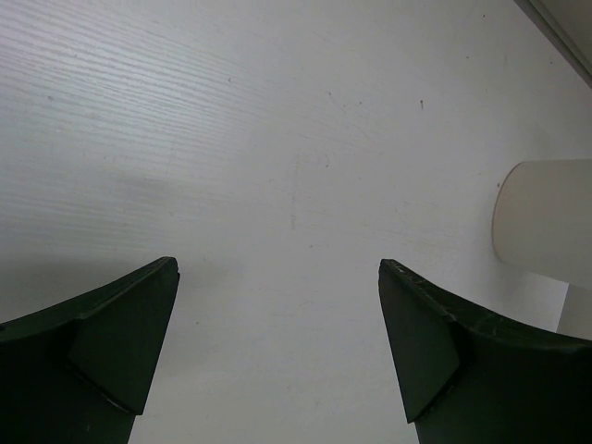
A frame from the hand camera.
### dist pixel (515, 276) to pixel (448, 55) (meters)?
0.380

### What's the camera depth reading for pixel (179, 250) (meters)?
0.260

### Which of pixel (441, 295) and pixel (214, 72) is at the greater distance from the camera?
pixel (214, 72)

### Work out how far pixel (214, 72) is from pixel (179, 250). Use meters.
0.126

### Which is the more faraway one, pixel (395, 230) or pixel (515, 276)?
pixel (515, 276)

### Compute the depth of pixel (142, 203) in camera coordinates. Use meters.
0.239

